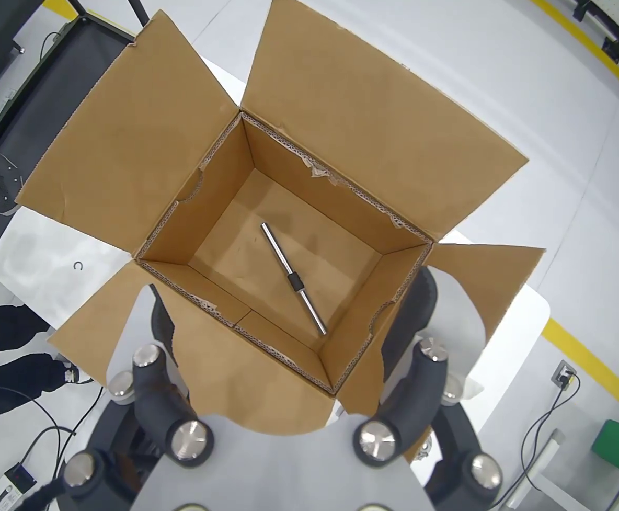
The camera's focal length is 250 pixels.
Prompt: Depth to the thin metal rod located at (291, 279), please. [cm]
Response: It's about 44.0 cm away.

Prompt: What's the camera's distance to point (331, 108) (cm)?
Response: It's roughly 28.4 cm from the lens.

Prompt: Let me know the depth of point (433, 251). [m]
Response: Roughly 0.325 m.

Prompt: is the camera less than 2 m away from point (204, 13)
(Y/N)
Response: Y

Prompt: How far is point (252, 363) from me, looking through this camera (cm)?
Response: The depth is 27.9 cm.

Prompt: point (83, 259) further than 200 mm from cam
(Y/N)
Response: Y

